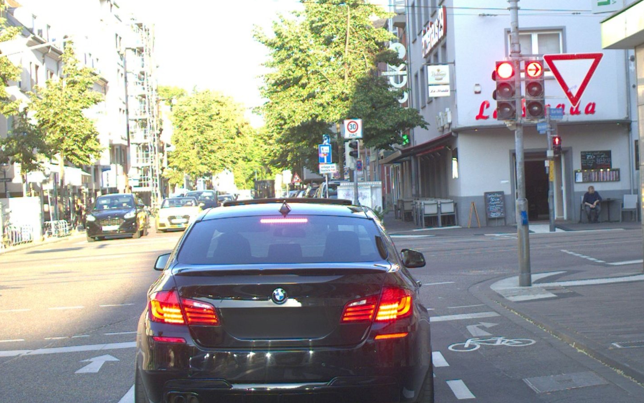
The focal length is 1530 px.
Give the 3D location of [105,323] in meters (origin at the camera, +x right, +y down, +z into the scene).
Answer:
(-2.58, 1.44, 18.34)

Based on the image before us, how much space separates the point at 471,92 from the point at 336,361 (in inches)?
1643

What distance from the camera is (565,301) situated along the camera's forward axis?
18.7 metres

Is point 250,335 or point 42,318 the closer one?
point 250,335

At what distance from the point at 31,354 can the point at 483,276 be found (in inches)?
415

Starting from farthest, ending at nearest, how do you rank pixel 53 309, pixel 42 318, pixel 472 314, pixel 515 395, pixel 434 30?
pixel 434 30 > pixel 53 309 > pixel 42 318 > pixel 472 314 > pixel 515 395

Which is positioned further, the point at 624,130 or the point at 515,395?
the point at 624,130

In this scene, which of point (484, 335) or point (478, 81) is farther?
point (478, 81)

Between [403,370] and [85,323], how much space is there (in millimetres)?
9983

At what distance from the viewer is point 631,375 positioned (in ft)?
38.0

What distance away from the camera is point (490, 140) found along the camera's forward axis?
50.1 m

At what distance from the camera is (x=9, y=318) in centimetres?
1951

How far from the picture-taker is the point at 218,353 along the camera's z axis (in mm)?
8965

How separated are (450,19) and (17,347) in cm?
4214

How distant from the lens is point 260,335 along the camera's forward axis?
8.87 metres

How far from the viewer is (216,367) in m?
8.81

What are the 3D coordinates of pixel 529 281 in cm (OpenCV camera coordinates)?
(306, 117, 2250)

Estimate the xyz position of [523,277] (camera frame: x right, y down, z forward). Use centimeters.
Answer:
(306, 114, 2329)

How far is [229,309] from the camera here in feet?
29.4

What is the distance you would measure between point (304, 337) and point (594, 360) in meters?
4.65

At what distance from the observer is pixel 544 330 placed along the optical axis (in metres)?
15.5

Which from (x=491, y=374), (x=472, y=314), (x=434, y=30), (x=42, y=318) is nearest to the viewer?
(x=491, y=374)

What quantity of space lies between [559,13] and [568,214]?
6.93 m
